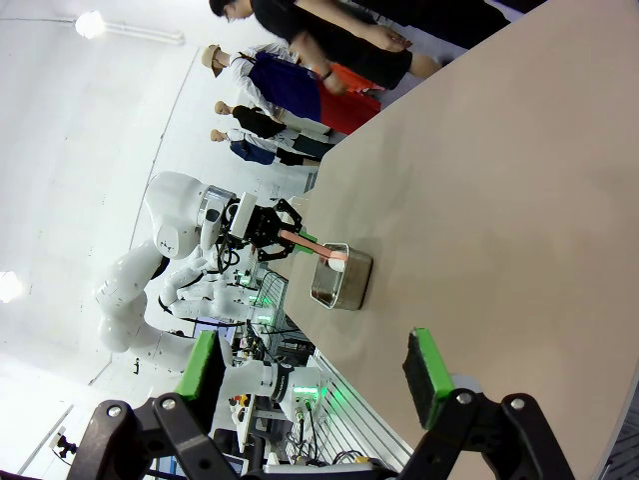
Measure pixel 78,306 to pixel 403,145, straight line. Answer in m.
=> about 4.74 meters
What depth would a depth sensor at the camera report for pixel 348,260 in m?
=> about 0.64 meters
In terms of distance to the camera, which is greater: pixel 128,366 or pixel 78,306?
=> pixel 128,366
Check: pixel 90,385 nearer than 8 meters to camera? Return a boolean.
=> true
How far away from the viewer does pixel 431,465 sit in m?
=> about 0.07 meters
What's the z-distance of pixel 403,145 from the camera in m?
=> about 0.68 meters
